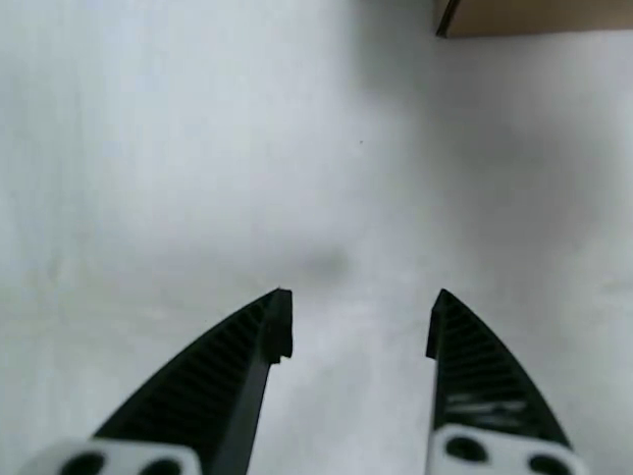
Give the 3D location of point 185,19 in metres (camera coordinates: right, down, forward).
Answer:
(-0.048, -0.079, 0.168)

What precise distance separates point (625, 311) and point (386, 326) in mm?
79

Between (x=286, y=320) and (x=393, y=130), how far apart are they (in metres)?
0.08

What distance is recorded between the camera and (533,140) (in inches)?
6.27

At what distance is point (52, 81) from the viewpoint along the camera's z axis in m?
0.17

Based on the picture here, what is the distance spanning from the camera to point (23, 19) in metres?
0.17

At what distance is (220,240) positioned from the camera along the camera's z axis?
16.1cm

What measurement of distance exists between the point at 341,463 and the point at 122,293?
95mm

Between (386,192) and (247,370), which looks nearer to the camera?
(247,370)

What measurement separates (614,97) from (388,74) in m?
0.08

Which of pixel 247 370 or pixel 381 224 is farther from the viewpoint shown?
pixel 381 224

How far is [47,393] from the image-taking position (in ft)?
0.53

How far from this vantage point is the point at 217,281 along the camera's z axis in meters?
0.16

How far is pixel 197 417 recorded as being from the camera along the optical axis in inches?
3.37

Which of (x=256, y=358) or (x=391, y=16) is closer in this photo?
(x=256, y=358)

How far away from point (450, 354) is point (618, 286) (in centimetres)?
9.0

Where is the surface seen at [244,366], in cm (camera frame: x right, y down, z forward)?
(-1.6, 2.8, 10.1)

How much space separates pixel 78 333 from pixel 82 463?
10.1cm

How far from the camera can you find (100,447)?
7.4 cm

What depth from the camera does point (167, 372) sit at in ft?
0.32

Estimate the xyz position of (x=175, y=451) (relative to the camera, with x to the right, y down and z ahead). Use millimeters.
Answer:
(-22, 34, 73)
